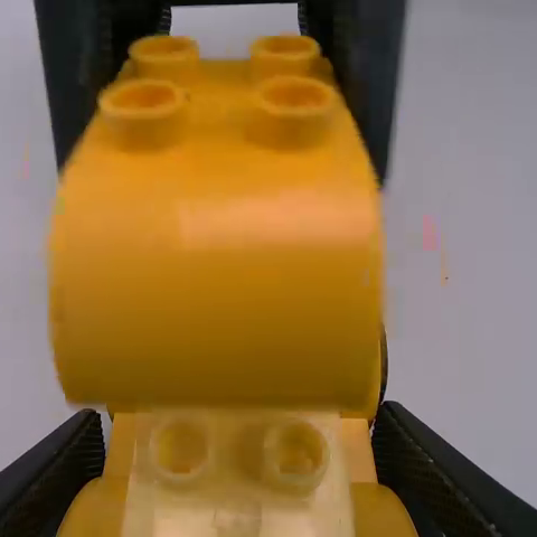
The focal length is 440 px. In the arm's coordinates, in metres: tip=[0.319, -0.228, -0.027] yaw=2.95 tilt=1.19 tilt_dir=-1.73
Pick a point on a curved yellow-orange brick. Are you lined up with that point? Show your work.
Curved yellow-orange brick: at (217, 270)
Where the gripper would land, going straight down: (237, 431)
Error right in the image ≈ 0.003 m
Error up in the image ≈ -0.010 m (measured parallel to the ground, though from here the point appears above the landing spot)
Image right, in the arm's axes = (cos(yaw), sin(yaw)) = (cos(2.95), sin(2.95)) = (-0.982, 0.190)
Image up, in the arm's axes = (-sin(yaw), cos(yaw)) = (-0.190, -0.982)
Move = error right · image right + error up · image up = 0.003 · (-0.982, 0.190) + (-0.010) · (-0.190, -0.982) = (-0.001, 0.010) m
Target = tip + move = (0.319, -0.228) + (-0.001, 0.010) = (0.318, -0.218) m
Distance to move = √((-0.001)² + 0.010²) = 0.010 m
Lined up (within 0.02 m)? 0.010 < 0.02, so yes
